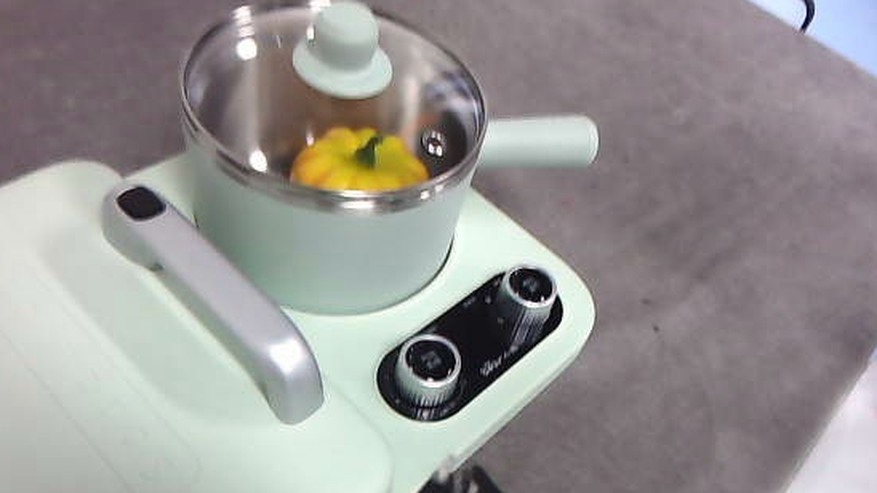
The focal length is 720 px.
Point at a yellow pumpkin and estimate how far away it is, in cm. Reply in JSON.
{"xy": [362, 157], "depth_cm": 39.8}
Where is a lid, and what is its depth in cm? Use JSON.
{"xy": [277, 76], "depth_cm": 39.1}
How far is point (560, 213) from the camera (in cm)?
57.7
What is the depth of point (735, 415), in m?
0.492
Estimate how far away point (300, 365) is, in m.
0.310
